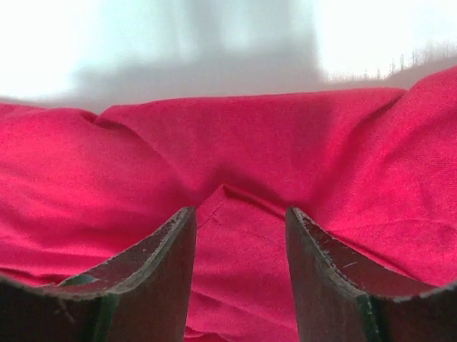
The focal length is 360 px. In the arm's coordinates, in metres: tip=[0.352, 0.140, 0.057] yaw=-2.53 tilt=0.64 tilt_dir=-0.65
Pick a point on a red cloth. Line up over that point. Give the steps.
Red cloth: pixel (412, 173)
Where the gripper would land: (248, 188)
Gap right in the picture ≈ 0.072 m
Gap up in the picture ≈ 0.013 m
Picture right, in the arm's axes = (cos(yaw), sin(yaw)) = (cos(-2.53), sin(-2.53)) = (-0.819, -0.574)
Picture up, in the arm's axes = (-sin(yaw), cos(yaw)) = (0.574, -0.819)
Move = gap right · picture right + gap up · picture up = 0.072 · (-0.819, -0.574) + 0.013 · (0.574, -0.819) = (-0.052, -0.052) m
New position = tip + move = (0.352, 0.140) + (-0.052, -0.052) = (0.300, 0.088) m
Distance to move = √((-0.052)² + (-0.052)²) = 0.074 m
Lined up already (within 0.02 m)? 0.074 ≥ 0.02, so no
